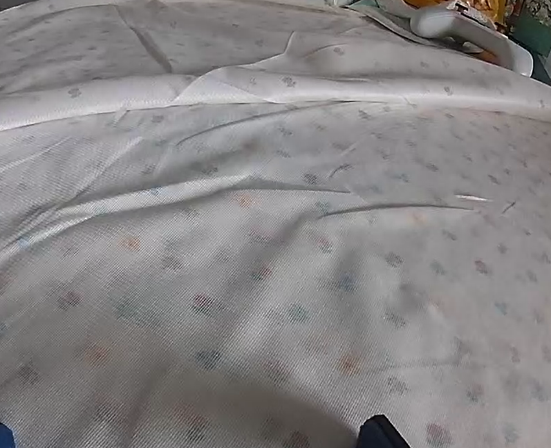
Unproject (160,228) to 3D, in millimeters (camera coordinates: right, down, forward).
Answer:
(-45, 1, 162)

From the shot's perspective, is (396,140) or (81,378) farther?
(396,140)

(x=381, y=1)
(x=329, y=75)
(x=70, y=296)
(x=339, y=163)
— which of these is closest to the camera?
(x=70, y=296)

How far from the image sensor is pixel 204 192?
181mm

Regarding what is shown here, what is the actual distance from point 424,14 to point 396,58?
190 millimetres

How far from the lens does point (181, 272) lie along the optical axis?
148mm

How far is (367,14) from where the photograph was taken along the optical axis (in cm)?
45.5

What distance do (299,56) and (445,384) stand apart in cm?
25.7

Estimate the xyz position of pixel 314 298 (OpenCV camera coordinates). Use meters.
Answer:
(0.014, 0.026, 0.148)

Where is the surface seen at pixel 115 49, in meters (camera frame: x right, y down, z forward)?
(-0.118, -0.144, 0.302)

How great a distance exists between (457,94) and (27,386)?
0.326 metres

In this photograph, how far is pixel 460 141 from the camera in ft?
0.865

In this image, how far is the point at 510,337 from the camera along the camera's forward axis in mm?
151

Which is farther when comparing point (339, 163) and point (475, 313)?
point (339, 163)

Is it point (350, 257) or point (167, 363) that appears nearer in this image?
point (167, 363)

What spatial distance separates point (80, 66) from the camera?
0.274 metres

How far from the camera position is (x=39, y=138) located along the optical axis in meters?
0.202

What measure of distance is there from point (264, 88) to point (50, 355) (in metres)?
0.193

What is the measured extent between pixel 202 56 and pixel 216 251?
19.7 cm

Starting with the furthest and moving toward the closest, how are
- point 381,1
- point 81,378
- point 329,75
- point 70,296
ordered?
point 381,1 → point 329,75 → point 70,296 → point 81,378

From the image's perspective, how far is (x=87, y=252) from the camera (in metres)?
0.148

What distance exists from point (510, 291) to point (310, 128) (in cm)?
13.4

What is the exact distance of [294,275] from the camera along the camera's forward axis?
15.4 centimetres
